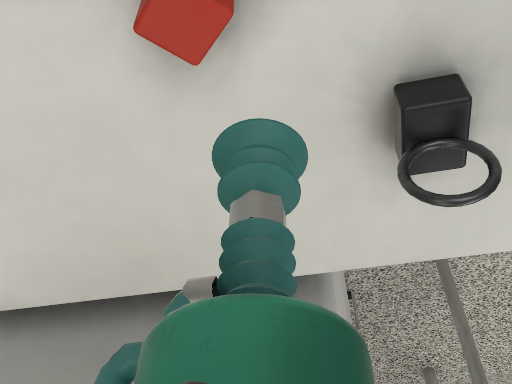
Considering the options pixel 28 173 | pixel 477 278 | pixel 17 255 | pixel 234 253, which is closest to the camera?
pixel 234 253

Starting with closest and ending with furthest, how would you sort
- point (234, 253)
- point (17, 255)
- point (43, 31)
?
1. point (234, 253)
2. point (43, 31)
3. point (17, 255)

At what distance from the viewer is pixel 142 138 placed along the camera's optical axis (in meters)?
0.298

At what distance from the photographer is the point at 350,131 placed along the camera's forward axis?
0.291 m

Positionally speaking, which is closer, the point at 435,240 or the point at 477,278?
the point at 435,240

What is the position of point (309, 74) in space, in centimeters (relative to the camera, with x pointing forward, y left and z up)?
(26.5, -3.0, 6.5)

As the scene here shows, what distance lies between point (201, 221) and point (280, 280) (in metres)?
0.263

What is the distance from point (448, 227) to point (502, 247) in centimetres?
5.2

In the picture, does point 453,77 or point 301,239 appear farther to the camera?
point 301,239

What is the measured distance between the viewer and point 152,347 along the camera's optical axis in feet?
0.240

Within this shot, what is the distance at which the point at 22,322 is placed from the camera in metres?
0.698

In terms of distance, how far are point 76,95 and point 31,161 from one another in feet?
0.218

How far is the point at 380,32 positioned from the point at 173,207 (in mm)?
180

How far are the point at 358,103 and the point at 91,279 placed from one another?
266 millimetres

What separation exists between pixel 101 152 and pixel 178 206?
0.066 metres

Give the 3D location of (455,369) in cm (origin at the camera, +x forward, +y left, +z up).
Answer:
(216.7, -90.1, -80.2)

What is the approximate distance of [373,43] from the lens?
251 millimetres

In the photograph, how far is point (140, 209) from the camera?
34.3cm

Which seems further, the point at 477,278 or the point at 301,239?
the point at 477,278

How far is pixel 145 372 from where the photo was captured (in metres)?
0.071

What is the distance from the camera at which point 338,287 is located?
0.789 meters

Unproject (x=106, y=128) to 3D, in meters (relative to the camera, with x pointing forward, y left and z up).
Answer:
(0.293, 0.091, 0.039)

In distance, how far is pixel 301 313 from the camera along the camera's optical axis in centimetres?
7.0
